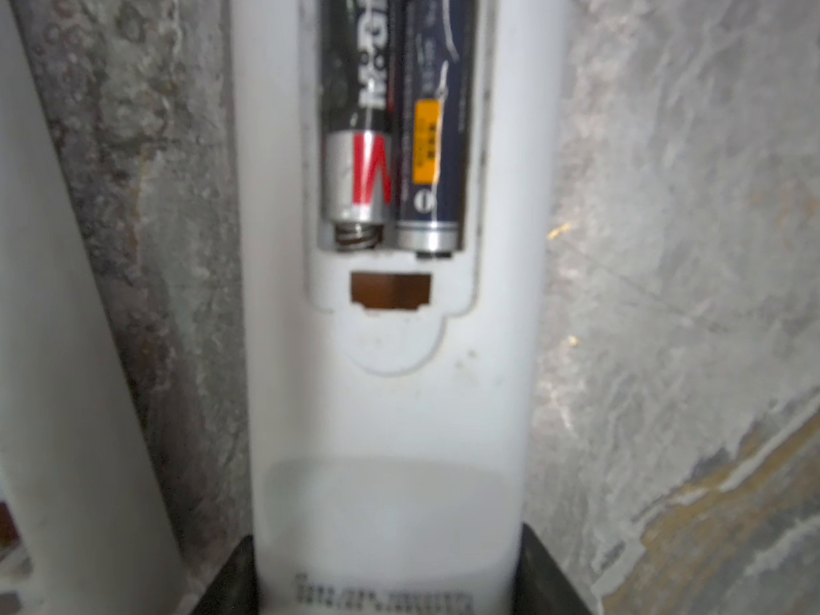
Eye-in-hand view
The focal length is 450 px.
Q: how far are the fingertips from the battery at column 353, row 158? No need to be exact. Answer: 8 cm
